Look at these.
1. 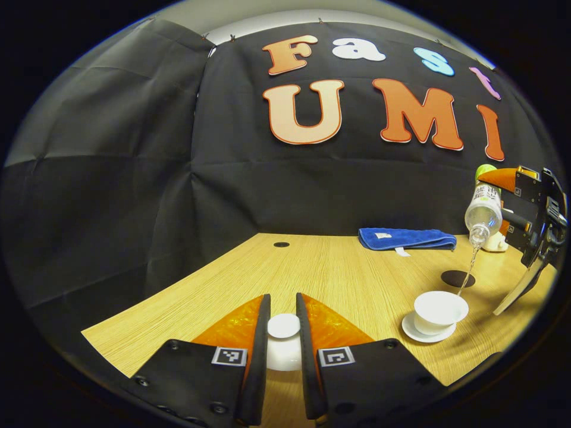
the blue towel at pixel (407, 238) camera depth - 56.7 centimetres.
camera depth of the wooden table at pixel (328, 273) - 43.3 centimetres.
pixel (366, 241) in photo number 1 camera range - 63.4 centimetres.
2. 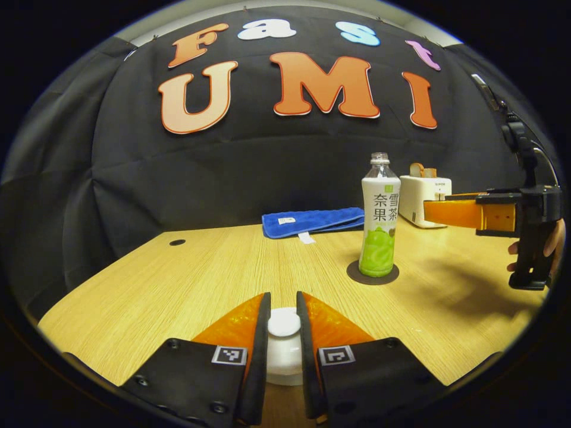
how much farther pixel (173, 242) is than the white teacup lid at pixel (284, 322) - 45.3 centimetres.
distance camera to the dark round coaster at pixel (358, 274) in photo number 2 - 30.6 centimetres.
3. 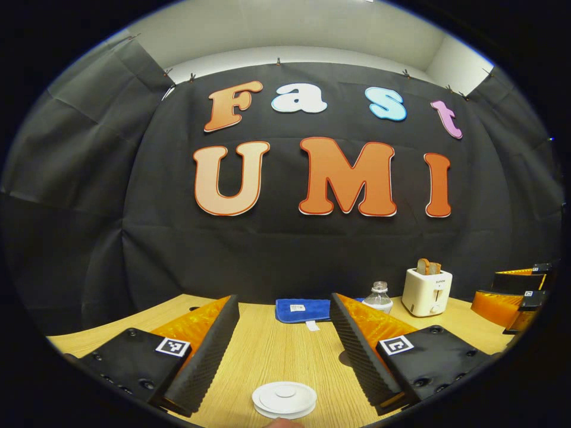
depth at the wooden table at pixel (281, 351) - 35.1 centimetres.
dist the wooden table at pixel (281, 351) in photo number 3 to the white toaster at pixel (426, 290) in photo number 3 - 45.3 centimetres.
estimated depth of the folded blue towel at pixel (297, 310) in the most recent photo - 58.1 centimetres.
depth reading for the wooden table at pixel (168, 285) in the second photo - 29.5 centimetres.
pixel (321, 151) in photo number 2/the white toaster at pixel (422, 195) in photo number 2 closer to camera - The white toaster at pixel (422, 195) in photo number 2.
